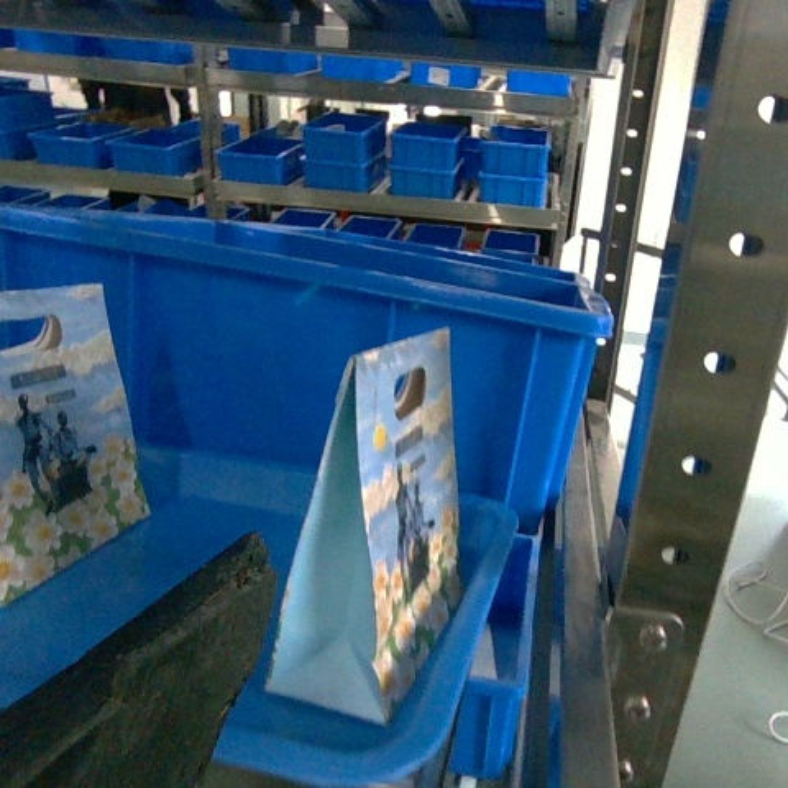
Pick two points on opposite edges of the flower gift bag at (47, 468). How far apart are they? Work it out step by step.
Physical size ~ 16.1 cm
Edge pixels: (47, 289), (47, 578)
Apparent size = 578 - 289 = 289 px
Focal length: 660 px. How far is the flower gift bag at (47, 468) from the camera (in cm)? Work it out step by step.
Depth = focal length * physical size / apparent size = 660 * 16.1 / 289 = 36.8 cm
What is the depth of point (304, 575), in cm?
26.7
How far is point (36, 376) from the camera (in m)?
0.362
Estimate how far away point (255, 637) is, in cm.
9.4
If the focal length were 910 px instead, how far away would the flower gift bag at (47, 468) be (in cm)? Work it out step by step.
Depth = focal length * physical size / apparent size = 910 * 16.1 / 289 = 50.7 cm
